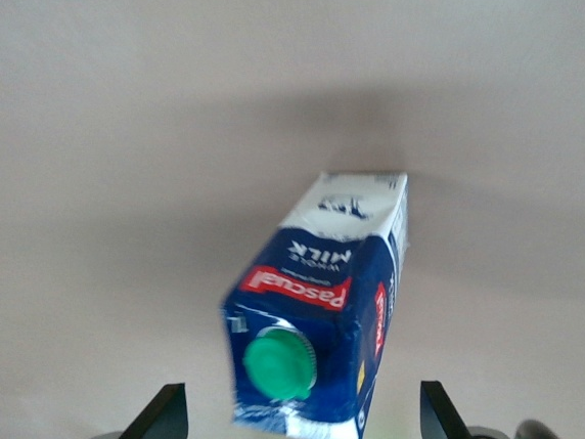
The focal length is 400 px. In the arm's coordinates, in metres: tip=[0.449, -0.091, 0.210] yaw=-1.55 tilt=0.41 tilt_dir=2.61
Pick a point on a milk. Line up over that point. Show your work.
Milk: pixel (322, 331)
Spot straight below the gripper: (307, 378)
Error right in the image ~ 0.005 m
Error up in the image ~ 0.018 m
Image right, in the arm's axes = (cos(yaw), sin(yaw)) = (cos(-1.55), sin(-1.55)) = (0.021, -1.000)
Image up, in the arm's axes = (-sin(yaw), cos(yaw)) = (1.000, 0.021)
Move = error right * image right + error up * image up = 0.005 * (0.021, -1.000) + 0.018 * (1.000, 0.021) = (0.018, -0.005) m
Target = tip + move = (0.449, -0.091) + (0.018, -0.005) = (0.467, -0.096) m
Length of the move = sqrt(0.018**2 + (-0.005)**2) = 0.019 m
Lined up to begin with (within 0.02 m)? 0.019 < 0.02, so yes
